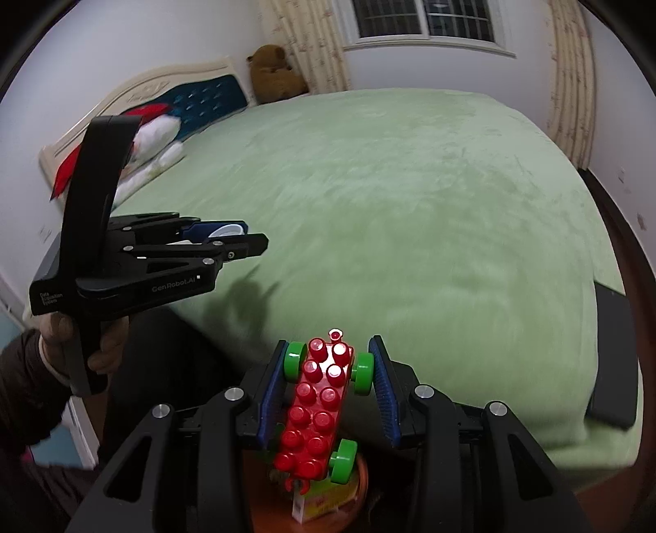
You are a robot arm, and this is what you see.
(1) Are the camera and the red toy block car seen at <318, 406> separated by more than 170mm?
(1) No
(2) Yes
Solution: (1) No
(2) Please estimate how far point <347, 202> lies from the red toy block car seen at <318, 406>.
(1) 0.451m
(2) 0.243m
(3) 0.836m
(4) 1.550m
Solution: (2) 0.243m
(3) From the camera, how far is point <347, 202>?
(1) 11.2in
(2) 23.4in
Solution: (1) 11.2in
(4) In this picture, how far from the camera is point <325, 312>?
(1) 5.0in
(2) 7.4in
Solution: (2) 7.4in
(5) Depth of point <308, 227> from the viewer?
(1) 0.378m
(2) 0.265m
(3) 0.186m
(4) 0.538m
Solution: (2) 0.265m
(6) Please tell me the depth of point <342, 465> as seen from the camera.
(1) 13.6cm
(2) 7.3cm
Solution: (2) 7.3cm
